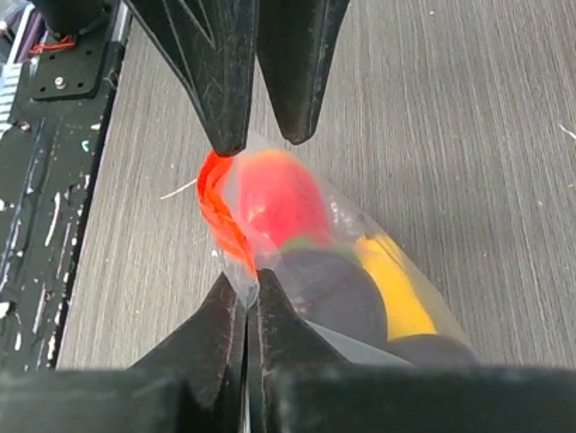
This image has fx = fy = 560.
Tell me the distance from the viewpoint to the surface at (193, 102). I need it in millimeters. The depth is 192 mm.
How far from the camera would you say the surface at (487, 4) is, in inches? Maybe 18.6 in.
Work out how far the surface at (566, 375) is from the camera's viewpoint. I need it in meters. About 0.036 m from the camera.
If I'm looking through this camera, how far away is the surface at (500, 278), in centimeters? That's 36.9 cm.
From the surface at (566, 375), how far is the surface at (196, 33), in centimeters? Just about 16.6 cm.
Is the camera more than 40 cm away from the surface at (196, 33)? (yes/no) no
